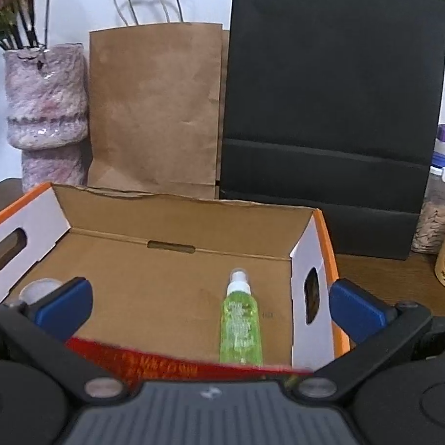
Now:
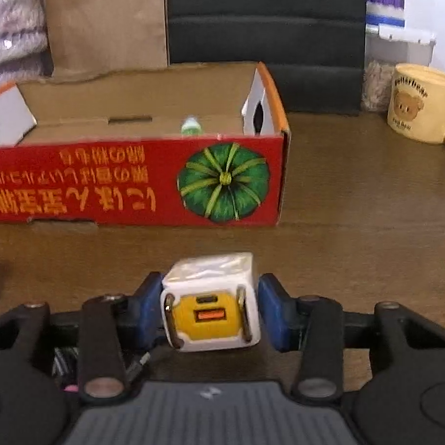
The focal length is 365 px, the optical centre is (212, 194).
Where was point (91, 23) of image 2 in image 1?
[137, 122]
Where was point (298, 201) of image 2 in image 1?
hidden
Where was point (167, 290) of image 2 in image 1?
out of view
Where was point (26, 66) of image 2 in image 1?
[63, 155]
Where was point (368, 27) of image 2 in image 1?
[432, 170]
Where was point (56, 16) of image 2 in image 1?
[100, 105]
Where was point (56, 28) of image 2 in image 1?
[99, 118]
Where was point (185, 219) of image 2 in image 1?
hidden
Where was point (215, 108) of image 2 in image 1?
[263, 249]
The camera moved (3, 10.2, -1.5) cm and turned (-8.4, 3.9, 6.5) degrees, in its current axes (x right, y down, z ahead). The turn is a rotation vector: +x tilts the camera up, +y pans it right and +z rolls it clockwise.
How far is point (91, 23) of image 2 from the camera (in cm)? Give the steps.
Match in image 1: (137, 122)
Lens distortion: too large to triangulate
Depth by eye ~ 48.5 cm
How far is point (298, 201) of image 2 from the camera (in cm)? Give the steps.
Match in image 1: hidden, so can't triangulate
Depth by eye ~ 28.5 cm
